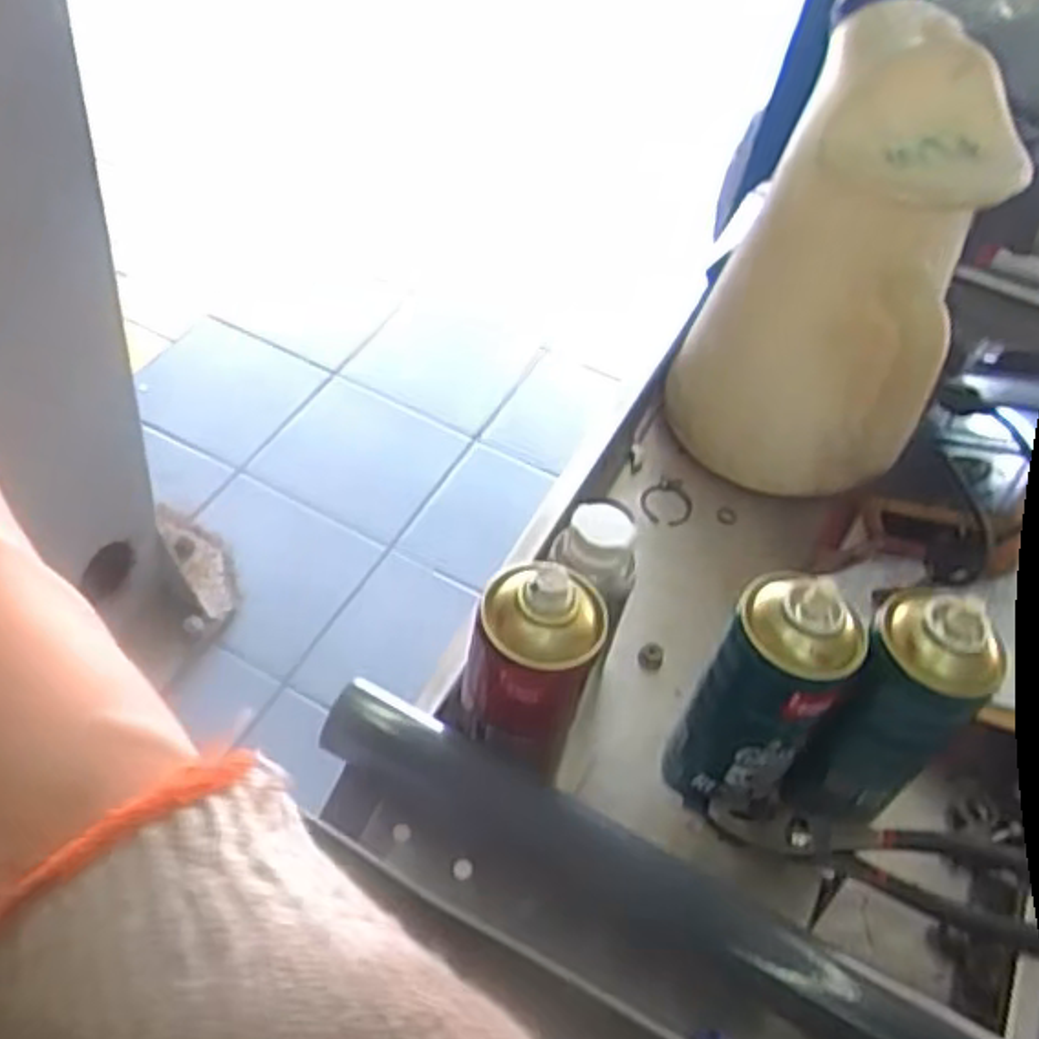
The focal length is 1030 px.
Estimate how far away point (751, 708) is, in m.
0.518
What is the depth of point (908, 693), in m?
0.506
